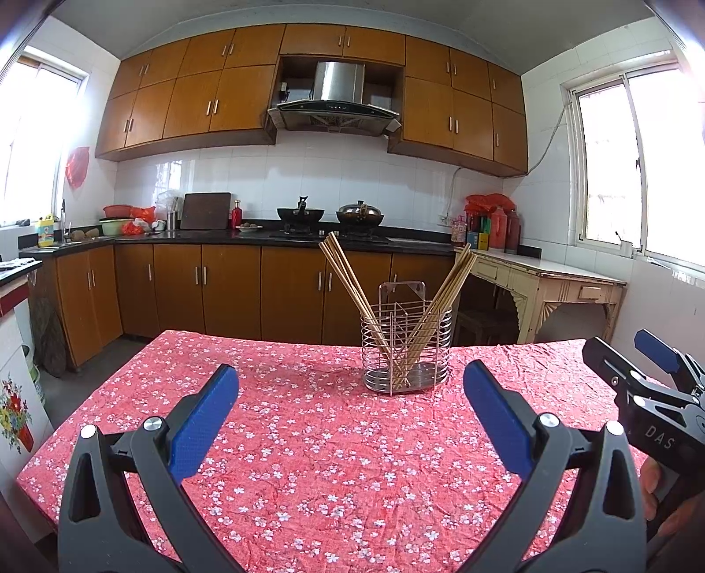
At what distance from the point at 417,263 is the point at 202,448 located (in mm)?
1597

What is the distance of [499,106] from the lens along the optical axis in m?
1.58

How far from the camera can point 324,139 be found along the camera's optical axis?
1.88 metres

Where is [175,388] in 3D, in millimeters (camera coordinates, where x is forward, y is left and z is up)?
(333, 272, -157)

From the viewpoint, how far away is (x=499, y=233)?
1.80m

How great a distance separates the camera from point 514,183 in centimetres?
193.6

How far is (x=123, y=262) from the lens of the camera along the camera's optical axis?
1361mm

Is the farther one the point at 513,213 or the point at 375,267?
the point at 513,213

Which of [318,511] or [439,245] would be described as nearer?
[318,511]

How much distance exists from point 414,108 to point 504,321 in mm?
1482

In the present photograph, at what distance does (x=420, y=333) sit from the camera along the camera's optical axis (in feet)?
1.41

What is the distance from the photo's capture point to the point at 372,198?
2026mm

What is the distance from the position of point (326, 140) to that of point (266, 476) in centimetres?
213.0

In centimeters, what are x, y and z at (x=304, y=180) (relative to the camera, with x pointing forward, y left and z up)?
(193.7, 35.9, 80.8)

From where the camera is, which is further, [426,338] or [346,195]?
[346,195]

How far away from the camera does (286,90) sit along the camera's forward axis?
5.473 feet

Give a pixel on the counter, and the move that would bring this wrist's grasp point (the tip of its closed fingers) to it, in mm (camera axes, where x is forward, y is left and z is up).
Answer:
[308,463], offset (124, 48, -162)

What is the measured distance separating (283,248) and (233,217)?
68.8 centimetres
